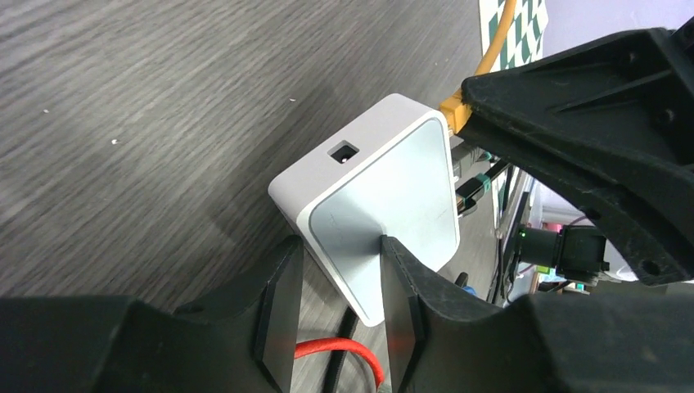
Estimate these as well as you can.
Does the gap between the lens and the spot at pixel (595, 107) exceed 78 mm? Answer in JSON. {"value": true}
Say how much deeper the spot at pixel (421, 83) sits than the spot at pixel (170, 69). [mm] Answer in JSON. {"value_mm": 140}
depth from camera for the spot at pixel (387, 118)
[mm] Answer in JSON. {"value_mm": 130}
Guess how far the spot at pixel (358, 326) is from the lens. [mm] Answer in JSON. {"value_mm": 215}
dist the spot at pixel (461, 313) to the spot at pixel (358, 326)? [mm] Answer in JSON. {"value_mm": 157}
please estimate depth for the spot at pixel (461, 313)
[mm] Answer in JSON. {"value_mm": 69}
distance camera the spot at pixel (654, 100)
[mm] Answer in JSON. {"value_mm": 147}
